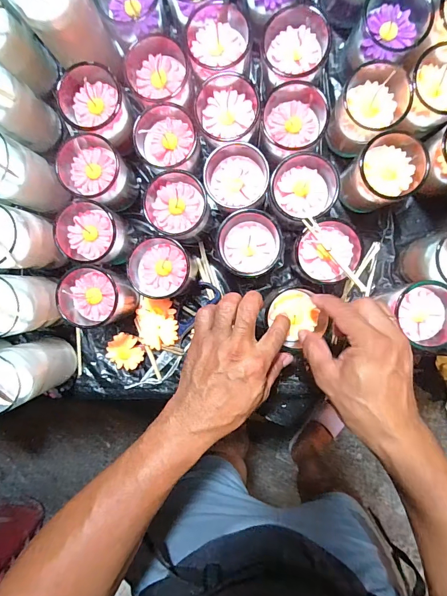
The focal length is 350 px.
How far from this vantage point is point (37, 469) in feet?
4.075

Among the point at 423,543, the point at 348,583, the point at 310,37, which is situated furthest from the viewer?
the point at 348,583

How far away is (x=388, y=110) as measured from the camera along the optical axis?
0.387 metres

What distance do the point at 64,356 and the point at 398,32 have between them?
1.795 ft

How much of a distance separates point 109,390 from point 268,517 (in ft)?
1.026

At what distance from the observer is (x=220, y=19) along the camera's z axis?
389mm

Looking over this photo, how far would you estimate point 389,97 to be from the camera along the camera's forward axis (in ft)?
1.256

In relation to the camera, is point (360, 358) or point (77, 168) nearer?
point (360, 358)

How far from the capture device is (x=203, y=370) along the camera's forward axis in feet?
1.127

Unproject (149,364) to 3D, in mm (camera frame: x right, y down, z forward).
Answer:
(-101, 92, 476)

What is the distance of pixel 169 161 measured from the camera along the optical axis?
1.307 feet

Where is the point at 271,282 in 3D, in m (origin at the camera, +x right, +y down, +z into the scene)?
(0.065, -0.020, 0.470)

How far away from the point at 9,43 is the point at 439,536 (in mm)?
626

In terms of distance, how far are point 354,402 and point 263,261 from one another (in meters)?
0.186

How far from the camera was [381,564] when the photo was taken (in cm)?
49.4

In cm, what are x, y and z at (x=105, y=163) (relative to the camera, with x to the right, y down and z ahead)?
(-13.7, -15.7, 40.3)

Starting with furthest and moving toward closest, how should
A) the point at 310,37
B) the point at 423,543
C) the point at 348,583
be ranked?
the point at 348,583 → the point at 310,37 → the point at 423,543

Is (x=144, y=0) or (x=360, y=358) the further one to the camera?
(x=144, y=0)

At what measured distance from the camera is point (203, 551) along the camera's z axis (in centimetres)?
45.2

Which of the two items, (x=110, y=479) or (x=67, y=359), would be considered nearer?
(x=110, y=479)

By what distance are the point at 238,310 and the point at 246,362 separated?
5.1 cm

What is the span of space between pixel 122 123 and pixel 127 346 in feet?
0.921

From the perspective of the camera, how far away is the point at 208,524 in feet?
1.620
